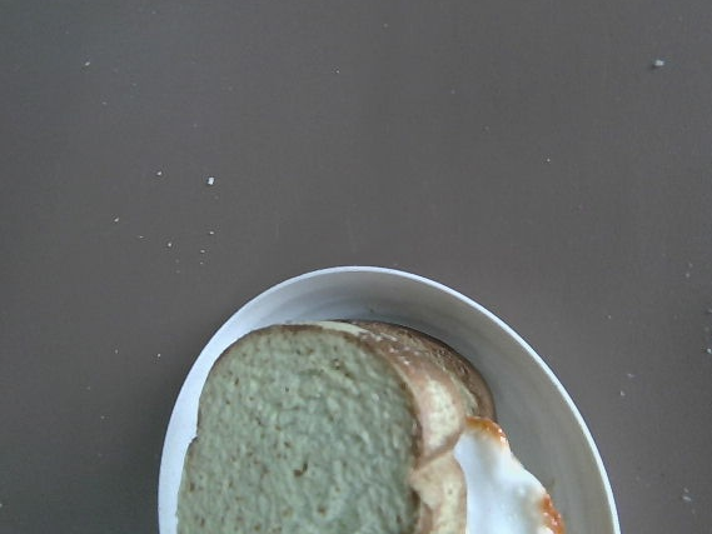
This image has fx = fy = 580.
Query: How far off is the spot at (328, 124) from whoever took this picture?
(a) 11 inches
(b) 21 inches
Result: a
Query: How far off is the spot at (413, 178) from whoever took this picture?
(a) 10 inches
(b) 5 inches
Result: a
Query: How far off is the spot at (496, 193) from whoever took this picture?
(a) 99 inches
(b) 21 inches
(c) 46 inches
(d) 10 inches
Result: d
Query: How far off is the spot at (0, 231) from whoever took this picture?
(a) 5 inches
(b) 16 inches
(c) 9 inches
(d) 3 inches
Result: b
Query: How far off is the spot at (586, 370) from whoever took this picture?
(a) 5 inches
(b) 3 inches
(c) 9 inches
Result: c
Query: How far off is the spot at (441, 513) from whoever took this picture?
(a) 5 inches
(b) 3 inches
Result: a
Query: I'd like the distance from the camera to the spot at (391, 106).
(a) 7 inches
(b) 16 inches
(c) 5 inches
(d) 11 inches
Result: d
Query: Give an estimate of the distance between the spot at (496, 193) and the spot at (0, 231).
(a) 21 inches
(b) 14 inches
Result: b
